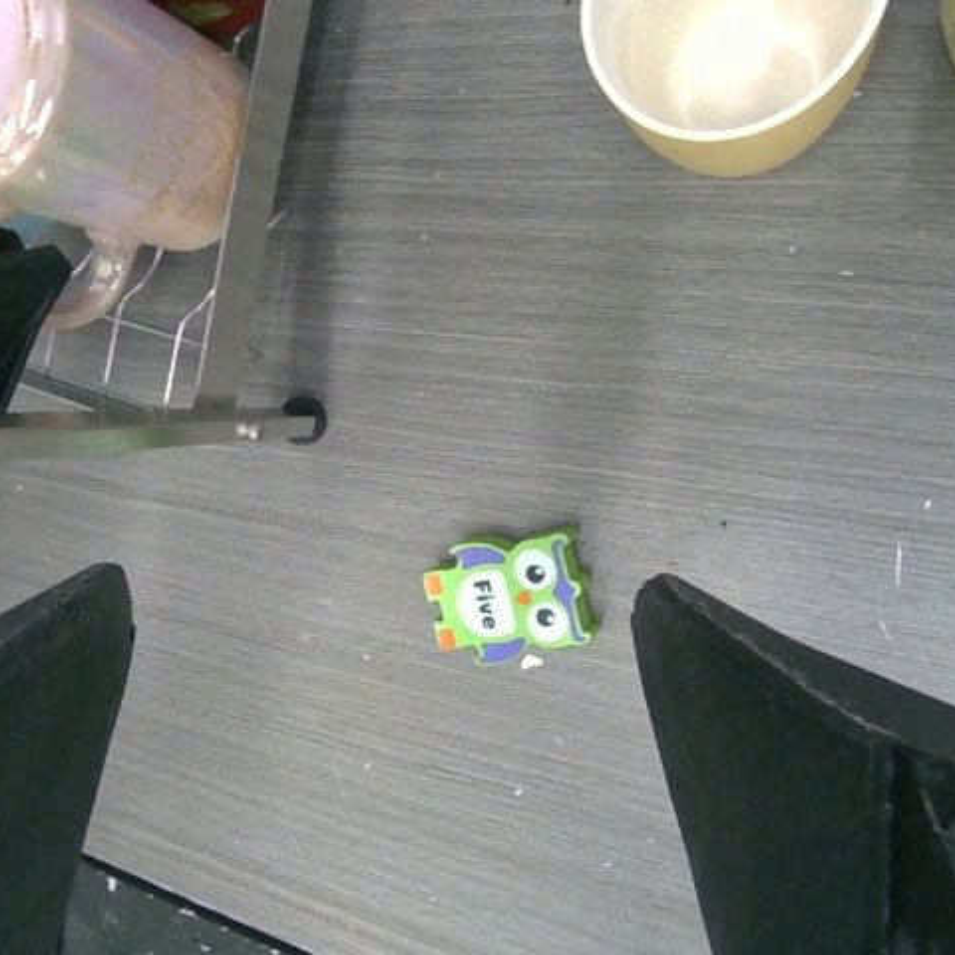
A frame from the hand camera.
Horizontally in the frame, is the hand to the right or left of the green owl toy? left
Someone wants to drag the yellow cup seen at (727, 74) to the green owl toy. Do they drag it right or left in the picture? left
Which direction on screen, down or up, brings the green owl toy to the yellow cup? up
